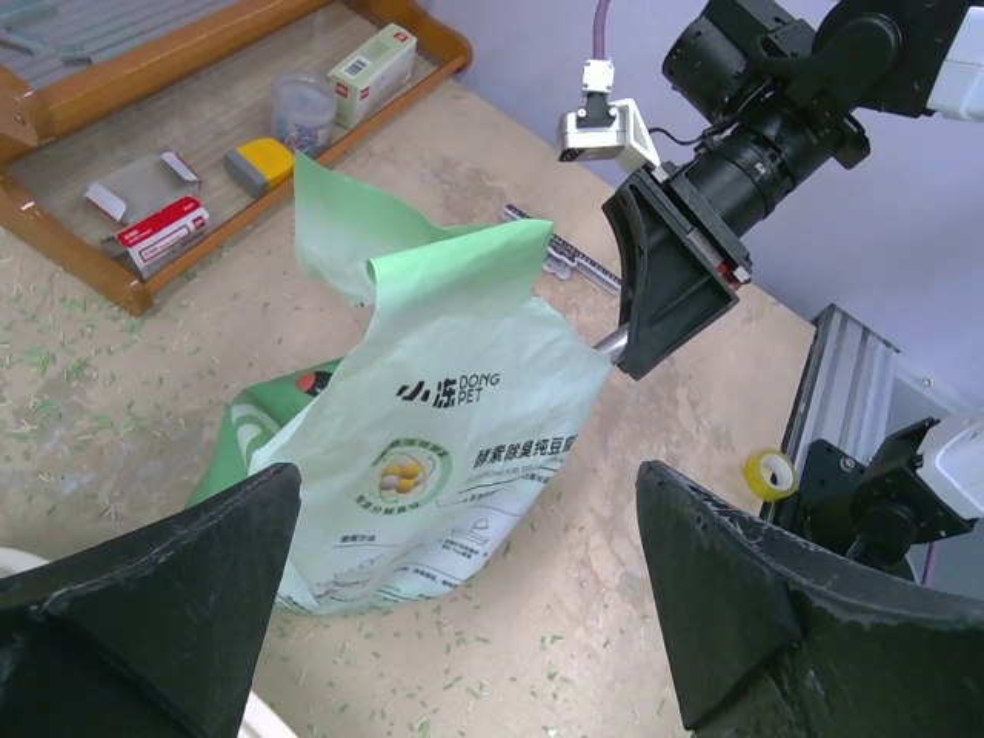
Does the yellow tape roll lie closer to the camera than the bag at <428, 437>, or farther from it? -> farther
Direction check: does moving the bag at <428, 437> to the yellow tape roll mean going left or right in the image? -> right
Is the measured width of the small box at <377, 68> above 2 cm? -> yes
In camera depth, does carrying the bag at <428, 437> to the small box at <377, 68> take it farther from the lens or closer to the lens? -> farther
